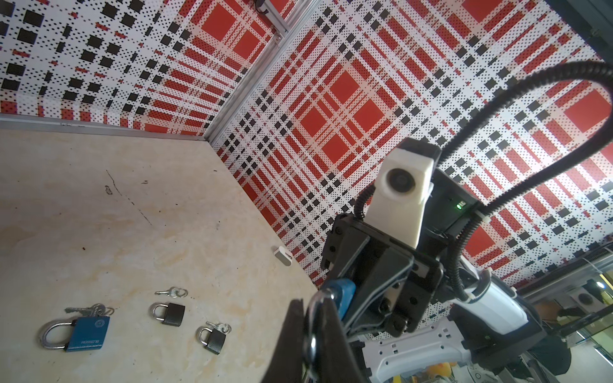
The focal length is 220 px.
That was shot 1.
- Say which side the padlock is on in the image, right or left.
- Left
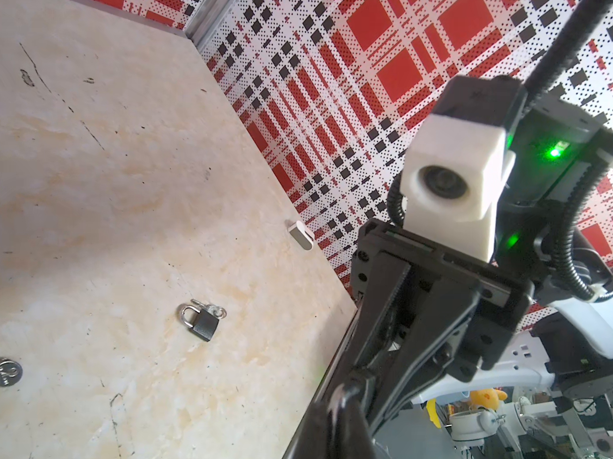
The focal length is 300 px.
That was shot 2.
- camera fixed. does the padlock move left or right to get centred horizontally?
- Right
